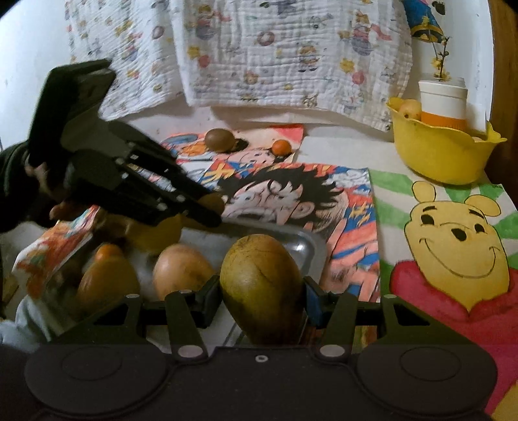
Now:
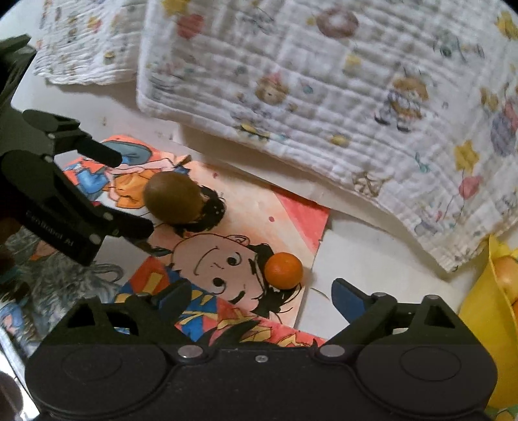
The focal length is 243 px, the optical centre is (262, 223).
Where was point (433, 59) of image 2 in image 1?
[311, 33]
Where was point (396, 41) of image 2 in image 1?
[292, 34]
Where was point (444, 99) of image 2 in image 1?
[323, 47]
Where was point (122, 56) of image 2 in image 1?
[166, 86]
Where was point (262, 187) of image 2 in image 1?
[265, 128]
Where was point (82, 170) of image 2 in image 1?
hidden
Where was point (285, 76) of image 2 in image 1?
[253, 69]
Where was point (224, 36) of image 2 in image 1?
[221, 62]
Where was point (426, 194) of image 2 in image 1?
[338, 91]
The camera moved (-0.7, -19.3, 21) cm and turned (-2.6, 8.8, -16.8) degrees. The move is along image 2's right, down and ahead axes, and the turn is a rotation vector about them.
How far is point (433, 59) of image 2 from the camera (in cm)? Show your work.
In image 1: (311, 33)
Lens distortion: too large to triangulate
Depth ≈ 12.9 cm
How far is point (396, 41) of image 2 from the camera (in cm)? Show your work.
In image 1: (292, 34)
Lens distortion: too large to triangulate
Depth ≈ 13.6 cm
